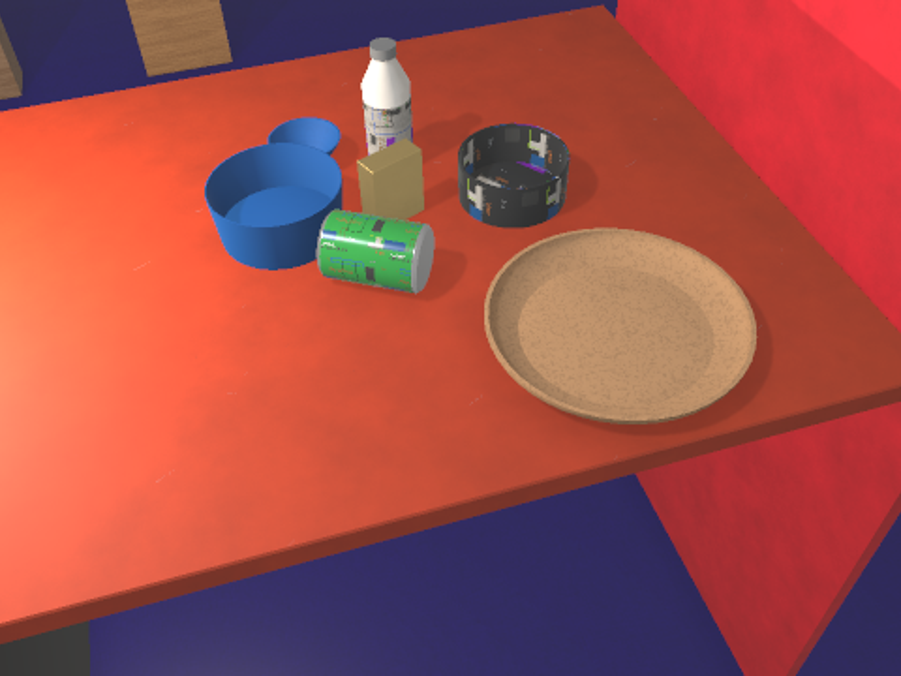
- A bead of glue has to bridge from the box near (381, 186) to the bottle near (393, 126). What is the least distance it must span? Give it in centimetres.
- 4.7 cm
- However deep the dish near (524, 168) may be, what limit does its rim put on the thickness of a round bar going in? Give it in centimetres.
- 12.4 cm
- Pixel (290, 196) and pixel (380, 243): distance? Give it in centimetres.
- 20.7 cm
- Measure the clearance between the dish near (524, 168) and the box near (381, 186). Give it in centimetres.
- 4.4 cm
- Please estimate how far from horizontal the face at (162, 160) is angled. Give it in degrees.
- 0°
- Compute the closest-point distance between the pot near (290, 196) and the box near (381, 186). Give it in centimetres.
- 1.8 cm
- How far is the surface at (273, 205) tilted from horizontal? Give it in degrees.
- 0°
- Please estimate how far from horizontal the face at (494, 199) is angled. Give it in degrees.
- 90°
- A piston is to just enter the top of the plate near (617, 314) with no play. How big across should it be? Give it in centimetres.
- 25.7 cm
